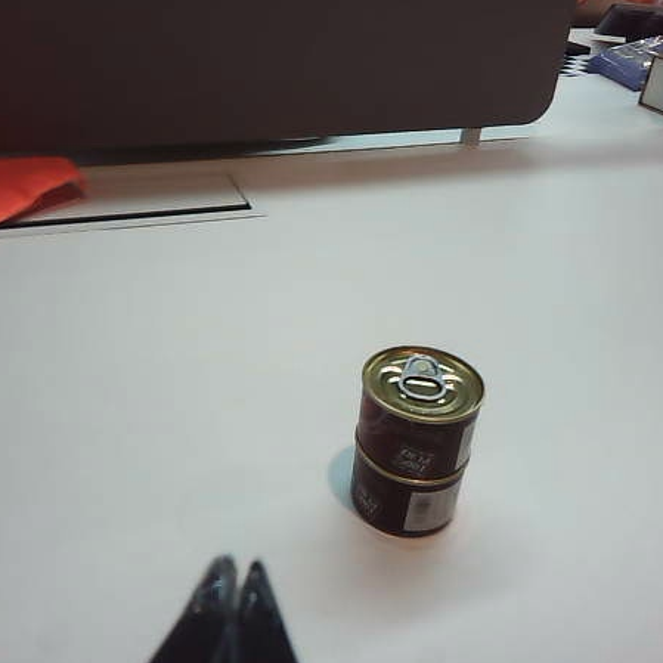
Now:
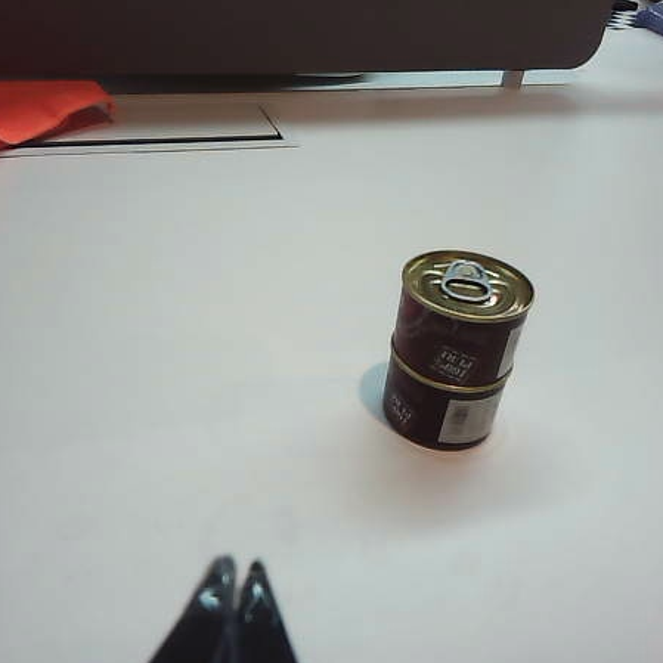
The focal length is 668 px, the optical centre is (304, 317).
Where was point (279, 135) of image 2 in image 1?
[248, 204]
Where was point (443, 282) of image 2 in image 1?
[401, 380]
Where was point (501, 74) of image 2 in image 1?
[460, 132]
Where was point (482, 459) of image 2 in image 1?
[445, 546]
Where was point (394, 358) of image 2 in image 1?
[359, 451]
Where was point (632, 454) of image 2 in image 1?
[588, 531]
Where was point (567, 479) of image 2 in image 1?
[527, 561]
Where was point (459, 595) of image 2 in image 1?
out of view
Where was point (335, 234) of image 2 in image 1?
[304, 309]
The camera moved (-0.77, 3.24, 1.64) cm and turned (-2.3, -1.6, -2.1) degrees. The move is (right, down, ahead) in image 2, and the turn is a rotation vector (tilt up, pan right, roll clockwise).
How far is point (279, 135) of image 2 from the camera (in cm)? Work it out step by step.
In image 1: (248, 204)
Lens distortion: small
With the camera's turn undone = (248, 204) rotated by (2.3, 1.6, 2.1) degrees = (271, 175)
Shift in y = 175 − 135 = 40 px
Pixels from centre = 175 − 317 = -142 px
Depth = (focal length × move down − pixels from centre × move ahead) / shift = (668 × 3.24 − (-142) × 1.64) / 40 = (2164.32 − (-232.88)) / 40 = 2397.2 / 40 = 59.9 cm
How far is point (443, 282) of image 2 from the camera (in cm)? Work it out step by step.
In image 1: (401, 380)
Lens distortion: small
With the camera's turn undone = (401, 380) rotated by (2.3, 1.6, 2.1) degrees = (418, 357)
Shift in y = 357 − 282 = 75 px
Pixels from centre = 357 − 317 = 40 px
Depth = (focal length × move down − pixels from centre × move ahead) / shift = (668 × 3.24 − 40 × 1.64) / 75 = (2164.32 − 65.6) / 75 = 2098.72 / 75 = 28.0 cm
